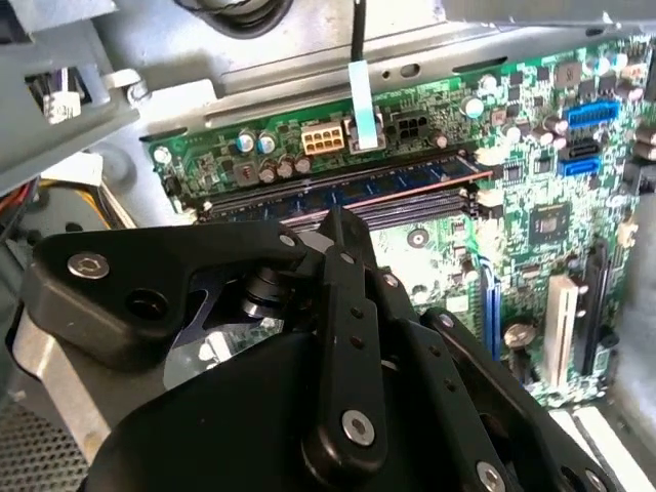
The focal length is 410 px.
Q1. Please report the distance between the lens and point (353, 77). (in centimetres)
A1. 17.2 cm

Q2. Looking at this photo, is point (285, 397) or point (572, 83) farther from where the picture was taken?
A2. point (572, 83)

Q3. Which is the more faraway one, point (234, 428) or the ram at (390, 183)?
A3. the ram at (390, 183)

